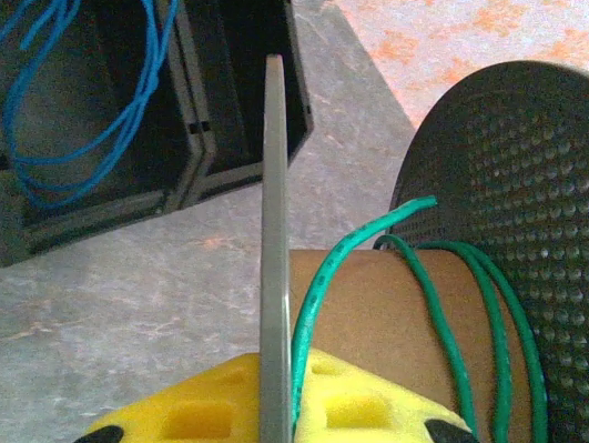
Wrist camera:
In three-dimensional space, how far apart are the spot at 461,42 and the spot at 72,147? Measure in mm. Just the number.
462
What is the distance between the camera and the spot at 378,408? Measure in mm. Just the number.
70
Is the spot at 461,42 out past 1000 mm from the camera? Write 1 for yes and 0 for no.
0
